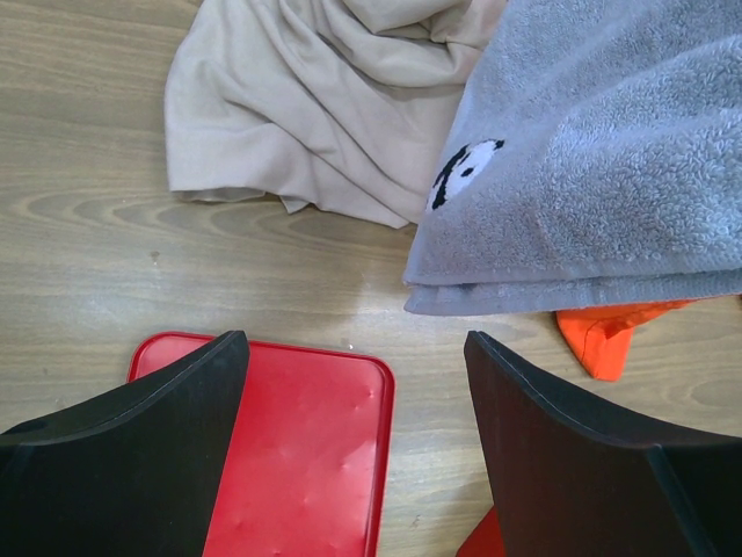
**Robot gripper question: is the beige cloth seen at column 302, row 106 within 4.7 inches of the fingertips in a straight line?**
no

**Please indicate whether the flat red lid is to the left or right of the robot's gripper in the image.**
left

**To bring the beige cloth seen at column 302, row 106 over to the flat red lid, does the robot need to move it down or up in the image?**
down

